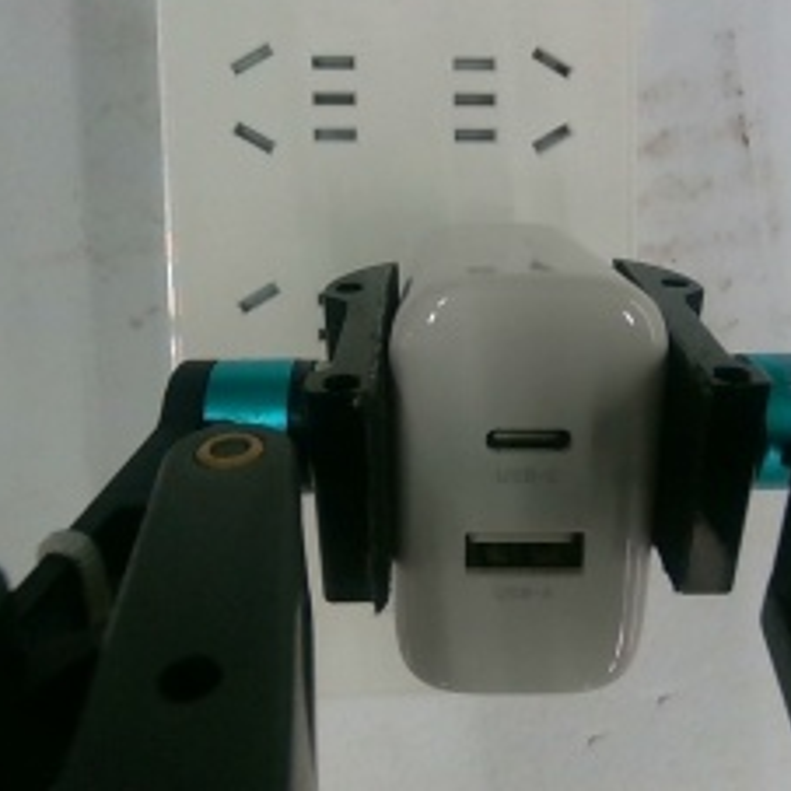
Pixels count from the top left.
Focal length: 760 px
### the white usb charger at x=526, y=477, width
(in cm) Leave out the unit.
3.1

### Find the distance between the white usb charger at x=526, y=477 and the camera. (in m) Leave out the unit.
0.094

